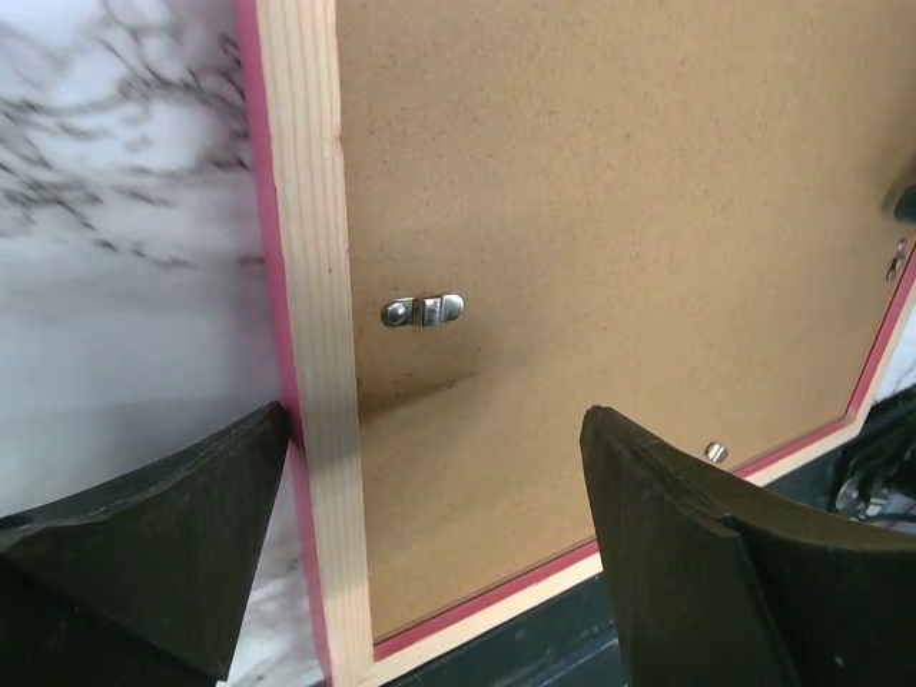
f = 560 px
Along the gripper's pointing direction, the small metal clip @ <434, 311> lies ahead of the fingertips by 3.0 cm.
